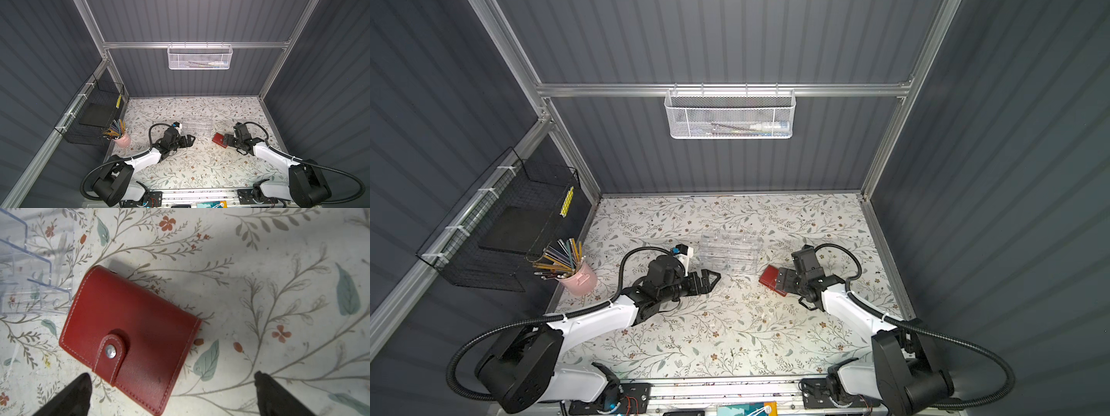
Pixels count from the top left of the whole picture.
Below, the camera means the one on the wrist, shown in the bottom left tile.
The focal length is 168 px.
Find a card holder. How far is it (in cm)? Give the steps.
Location: (129, 339)
Edges: (70, 309), (180, 369)
Size in pixels = sqrt((180 - 70)^2 + (369 - 309)^2) = 125 px
Physical size: about 9.9 cm
Distance = focal length * physical size / size in pixels = 168 * 9.9 / 125 = 13.3 cm
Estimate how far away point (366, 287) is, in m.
0.116
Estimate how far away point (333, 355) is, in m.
0.118
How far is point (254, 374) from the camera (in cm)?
12.9
